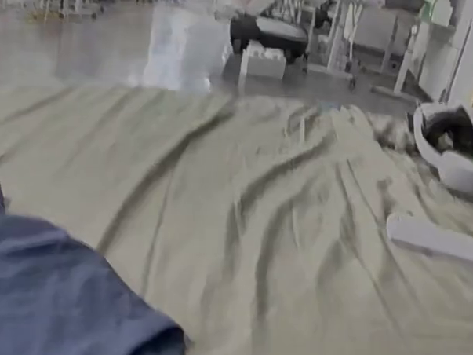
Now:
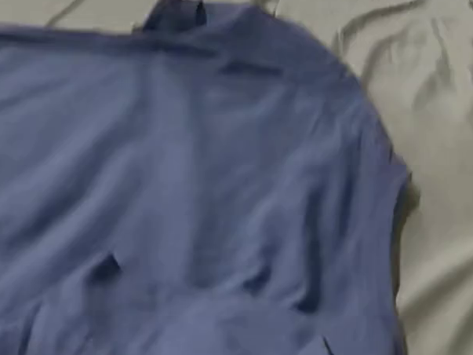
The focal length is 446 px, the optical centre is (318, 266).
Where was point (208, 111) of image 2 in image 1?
[98, 328]
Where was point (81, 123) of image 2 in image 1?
out of view
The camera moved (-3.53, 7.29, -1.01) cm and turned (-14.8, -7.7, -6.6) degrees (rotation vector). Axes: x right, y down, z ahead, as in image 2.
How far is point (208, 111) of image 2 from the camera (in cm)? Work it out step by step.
Same point in image 1: (98, 328)
Lens distortion: too large to triangulate
Depth: about 35.0 cm
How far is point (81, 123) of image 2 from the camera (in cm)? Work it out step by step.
Same point in image 1: out of view, so can't triangulate
Depth: about 30.9 cm
